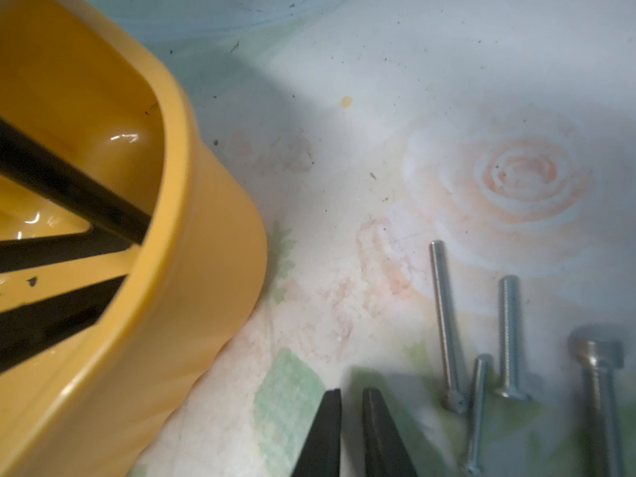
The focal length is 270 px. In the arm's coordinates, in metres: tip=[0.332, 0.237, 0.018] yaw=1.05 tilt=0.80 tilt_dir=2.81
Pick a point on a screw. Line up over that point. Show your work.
Screw: pixel (453, 400)
Spot straight below the gripper: (349, 397)
Error right in the picture ≈ 0.036 m
Error up in the picture ≈ 0.001 m
Picture right, in the arm's axes = (cos(yaw), sin(yaw)) = (cos(1.05), sin(1.05)) = (0.498, 0.867)
Picture up, in the arm's axes = (-sin(yaw), cos(yaw)) = (-0.867, 0.498)
Move = error right * picture right + error up * picture up = 0.036 * (0.498, 0.867) + 0.001 * (-0.867, 0.498) = (0.017, 0.032) m
Goal = tip + move = (0.332, 0.237) + (0.017, 0.032) = (0.349, 0.269) m
Distance to move = sqrt(0.017^2 + 0.032^2) = 0.036 m
Lined up to begin with (within 0.02 m)? 0.036 >= 0.02, so no
